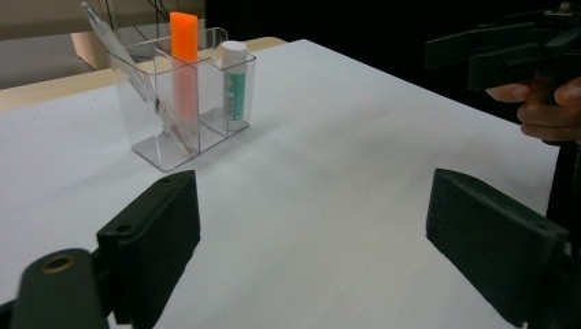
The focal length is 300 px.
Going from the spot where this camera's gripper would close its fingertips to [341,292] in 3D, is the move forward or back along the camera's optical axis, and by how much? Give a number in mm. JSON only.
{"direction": "forward", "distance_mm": 106}

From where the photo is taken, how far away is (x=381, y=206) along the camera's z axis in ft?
0.969

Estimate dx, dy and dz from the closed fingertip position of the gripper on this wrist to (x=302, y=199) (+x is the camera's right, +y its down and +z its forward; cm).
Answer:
(0.2, 2.6, 17.3)

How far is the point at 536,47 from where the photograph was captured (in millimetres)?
193

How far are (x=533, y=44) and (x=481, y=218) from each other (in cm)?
18.8

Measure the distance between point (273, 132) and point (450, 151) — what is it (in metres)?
0.234

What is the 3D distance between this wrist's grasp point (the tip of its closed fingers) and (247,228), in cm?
15.3

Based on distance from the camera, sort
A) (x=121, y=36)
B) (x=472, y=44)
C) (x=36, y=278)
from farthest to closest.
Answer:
(x=121, y=36) → (x=472, y=44) → (x=36, y=278)

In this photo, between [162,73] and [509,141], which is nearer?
[162,73]

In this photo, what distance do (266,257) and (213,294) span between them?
1.89 inches

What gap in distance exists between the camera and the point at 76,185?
0.259m

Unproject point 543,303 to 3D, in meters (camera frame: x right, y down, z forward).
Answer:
(0.055, 0.030, 0.064)

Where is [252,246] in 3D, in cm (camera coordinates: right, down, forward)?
(-3.0, 6.5, 23.9)

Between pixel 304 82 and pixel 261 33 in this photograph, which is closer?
pixel 304 82

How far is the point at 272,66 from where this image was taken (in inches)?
20.72

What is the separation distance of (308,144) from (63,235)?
0.249m

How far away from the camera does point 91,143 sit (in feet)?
0.996

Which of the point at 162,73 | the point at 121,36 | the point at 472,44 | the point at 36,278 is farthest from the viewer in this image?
the point at 121,36

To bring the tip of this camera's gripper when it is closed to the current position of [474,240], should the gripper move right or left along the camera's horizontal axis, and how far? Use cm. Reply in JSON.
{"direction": "right", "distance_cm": 3.9}

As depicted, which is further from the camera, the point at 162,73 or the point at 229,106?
the point at 229,106

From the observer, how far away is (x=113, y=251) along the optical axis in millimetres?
64

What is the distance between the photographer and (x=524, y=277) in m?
0.065

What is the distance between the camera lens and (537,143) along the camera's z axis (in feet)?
1.455

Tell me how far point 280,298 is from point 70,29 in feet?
5.707

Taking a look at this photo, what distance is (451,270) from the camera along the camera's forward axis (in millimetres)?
247

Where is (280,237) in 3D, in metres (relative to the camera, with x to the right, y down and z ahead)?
(-0.009, 0.061, 0.249)

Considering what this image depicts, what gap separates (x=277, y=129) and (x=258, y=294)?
21.2 cm
